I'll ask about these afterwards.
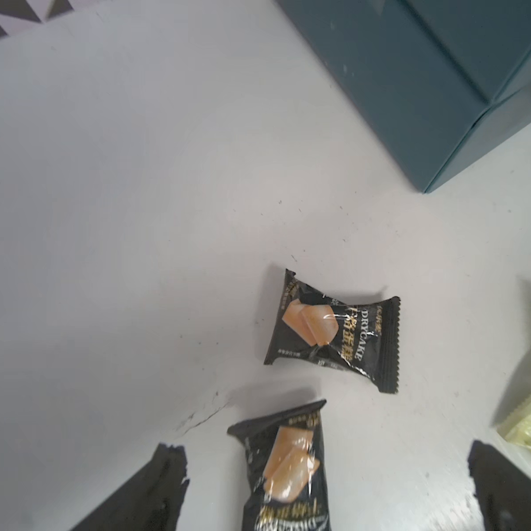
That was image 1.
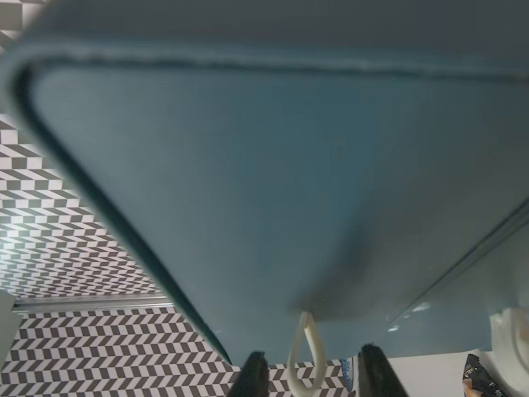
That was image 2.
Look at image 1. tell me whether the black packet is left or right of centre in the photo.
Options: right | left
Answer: right
